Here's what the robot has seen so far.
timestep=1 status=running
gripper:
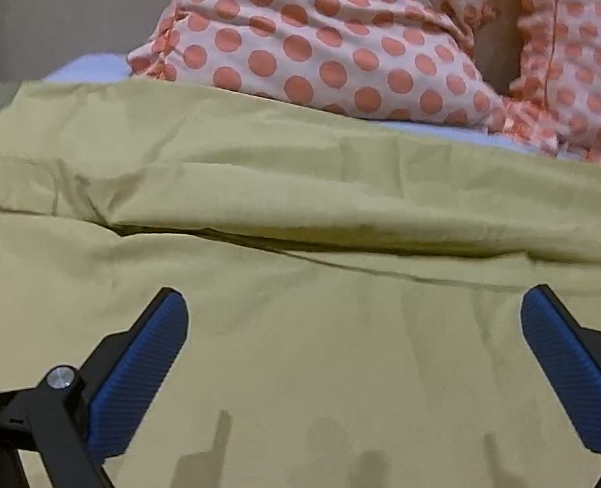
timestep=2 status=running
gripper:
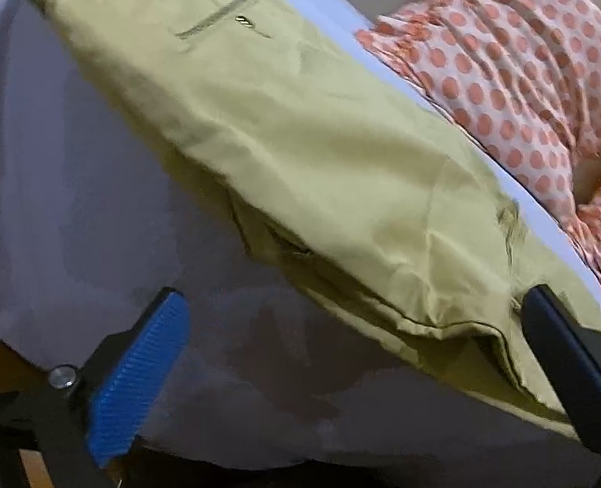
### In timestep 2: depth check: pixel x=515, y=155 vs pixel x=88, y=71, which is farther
Pixel x=515, y=155, I'd say.

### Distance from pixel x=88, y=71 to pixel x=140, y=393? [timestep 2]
About 11.7 centimeters.

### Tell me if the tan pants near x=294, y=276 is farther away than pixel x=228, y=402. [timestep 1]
Yep.

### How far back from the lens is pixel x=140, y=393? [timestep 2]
That's 9.0 centimeters.

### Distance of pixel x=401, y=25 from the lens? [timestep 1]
I'd say 40.9 centimeters.

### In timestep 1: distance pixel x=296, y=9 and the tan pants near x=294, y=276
~30.5 centimeters

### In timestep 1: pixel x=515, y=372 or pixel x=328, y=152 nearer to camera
Pretty sure it's pixel x=515, y=372.

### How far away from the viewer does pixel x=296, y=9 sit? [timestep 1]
The camera is 37.2 centimeters from pixel x=296, y=9.

